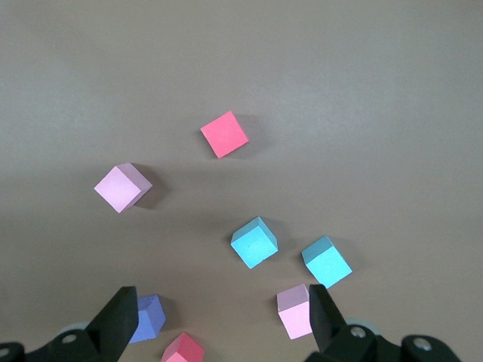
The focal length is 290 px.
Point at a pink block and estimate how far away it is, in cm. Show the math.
Pixel: (225, 136)
Endpoints: (215, 119), (233, 149)
Span in the image = √((233 − 215)² + (149 − 119)²) = 35 px
Real span ≈ 5.8 cm
Distance from the camera = focal length × real span / span in the image = 290 × 5.8 / 35 = 48.1 cm
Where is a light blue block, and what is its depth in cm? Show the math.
Pixel: (324, 260)
Endpoints: (311, 244), (338, 279)
Span in the image = √((338 − 311)² + (279 − 244)²) = 44 px
Real span ≈ 7.8 cm
Distance from the camera = focal length × real span / span in the image = 290 × 7.8 / 44 = 51.4 cm
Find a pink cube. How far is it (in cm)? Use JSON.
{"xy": [292, 301], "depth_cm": 53.9}
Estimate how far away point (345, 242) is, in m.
0.56
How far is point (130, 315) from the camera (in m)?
0.14
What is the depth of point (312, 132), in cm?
53.1
